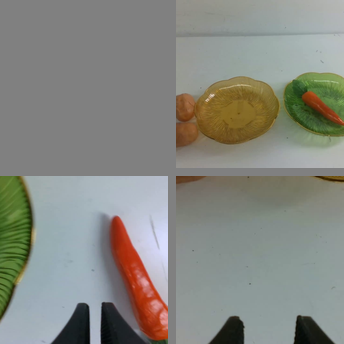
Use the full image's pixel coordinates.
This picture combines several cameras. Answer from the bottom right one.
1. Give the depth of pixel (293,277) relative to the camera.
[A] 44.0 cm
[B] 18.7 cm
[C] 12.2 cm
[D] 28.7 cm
D
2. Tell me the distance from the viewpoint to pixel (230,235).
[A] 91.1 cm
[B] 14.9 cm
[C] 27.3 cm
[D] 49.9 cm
C
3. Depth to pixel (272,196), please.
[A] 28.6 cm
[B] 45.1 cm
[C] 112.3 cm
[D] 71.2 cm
A
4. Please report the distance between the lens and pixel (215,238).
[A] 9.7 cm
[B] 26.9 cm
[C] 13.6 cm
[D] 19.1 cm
B
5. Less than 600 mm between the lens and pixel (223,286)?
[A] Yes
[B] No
A
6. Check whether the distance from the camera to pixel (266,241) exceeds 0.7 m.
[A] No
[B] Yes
A
